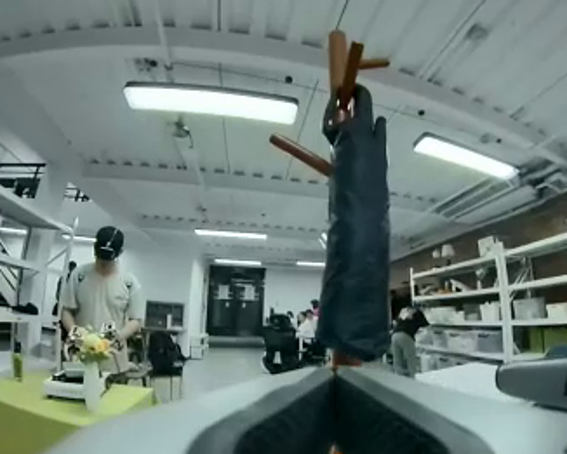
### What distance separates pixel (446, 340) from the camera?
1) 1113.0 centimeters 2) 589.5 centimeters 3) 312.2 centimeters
3

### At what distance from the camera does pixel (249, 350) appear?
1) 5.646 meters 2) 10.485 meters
1

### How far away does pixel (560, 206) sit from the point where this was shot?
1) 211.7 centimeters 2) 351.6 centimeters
1

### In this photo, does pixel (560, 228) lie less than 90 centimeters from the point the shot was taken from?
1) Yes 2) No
2

